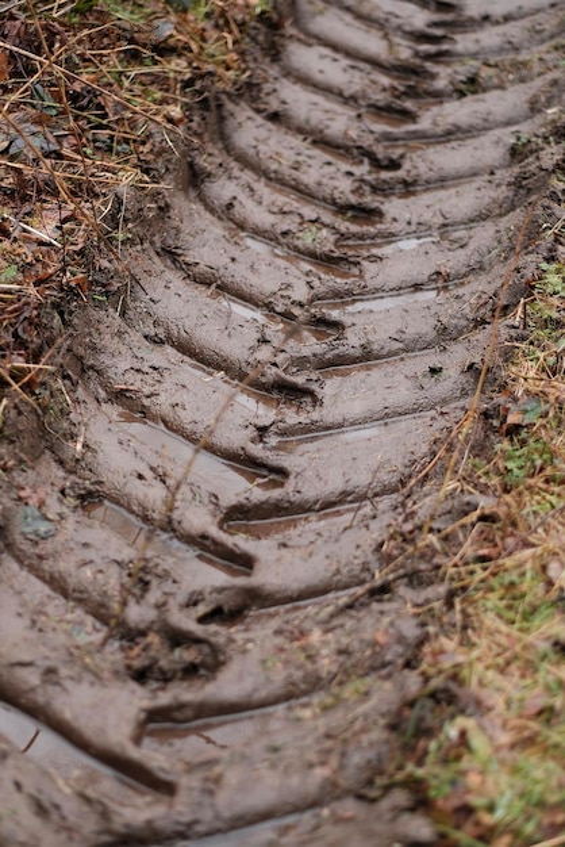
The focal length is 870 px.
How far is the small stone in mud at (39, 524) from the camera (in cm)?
321.7
